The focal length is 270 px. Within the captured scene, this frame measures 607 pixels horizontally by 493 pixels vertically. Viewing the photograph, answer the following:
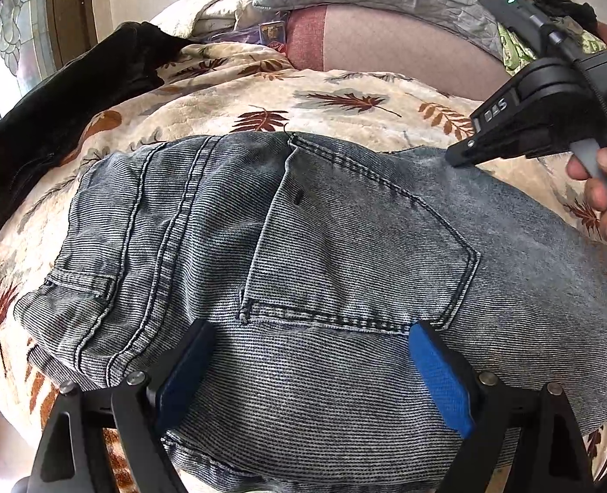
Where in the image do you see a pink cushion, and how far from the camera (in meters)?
(397, 43), 0.444 meters

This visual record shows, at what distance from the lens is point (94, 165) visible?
14.0 cm

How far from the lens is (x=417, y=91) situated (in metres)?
0.399

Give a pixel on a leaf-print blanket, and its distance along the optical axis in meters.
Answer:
(246, 91), 0.356 meters

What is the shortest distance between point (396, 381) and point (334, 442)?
3.4 cm

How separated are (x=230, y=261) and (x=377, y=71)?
0.591 meters

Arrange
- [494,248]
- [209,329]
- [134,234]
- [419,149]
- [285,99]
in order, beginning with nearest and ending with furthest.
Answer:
[209,329] < [134,234] < [494,248] < [419,149] < [285,99]

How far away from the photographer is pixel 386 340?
10.2cm

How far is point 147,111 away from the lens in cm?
30.9

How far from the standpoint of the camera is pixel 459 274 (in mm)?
128

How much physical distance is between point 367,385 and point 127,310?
0.342ft

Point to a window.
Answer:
(10,53)

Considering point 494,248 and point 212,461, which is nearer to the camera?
point 212,461

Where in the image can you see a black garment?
[50, 117]

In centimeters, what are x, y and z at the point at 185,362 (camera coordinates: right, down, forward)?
(-3.9, 3.7, 7.5)

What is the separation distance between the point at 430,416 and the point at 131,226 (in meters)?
0.161

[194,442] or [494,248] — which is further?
[494,248]

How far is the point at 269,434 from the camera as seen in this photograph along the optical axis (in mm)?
72

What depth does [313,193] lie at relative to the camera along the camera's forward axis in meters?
0.132

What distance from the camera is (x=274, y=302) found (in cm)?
10.1

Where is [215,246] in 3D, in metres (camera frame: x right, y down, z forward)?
(-0.037, 0.000, 0.108)
